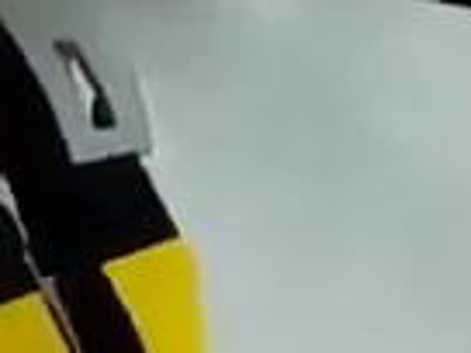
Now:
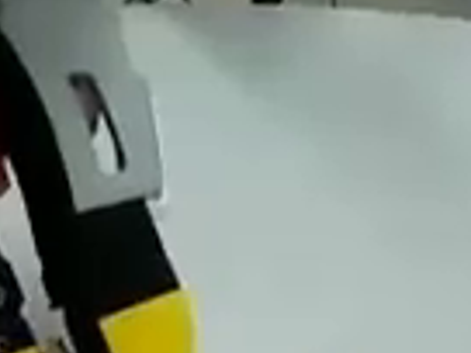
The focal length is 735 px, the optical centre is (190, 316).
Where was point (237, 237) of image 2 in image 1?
hidden
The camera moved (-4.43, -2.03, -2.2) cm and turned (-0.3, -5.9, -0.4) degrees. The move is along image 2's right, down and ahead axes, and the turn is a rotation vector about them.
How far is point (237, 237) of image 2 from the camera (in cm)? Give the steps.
Same point in image 1: hidden, so can't triangulate
Estimated depth ≈ 29.1 cm
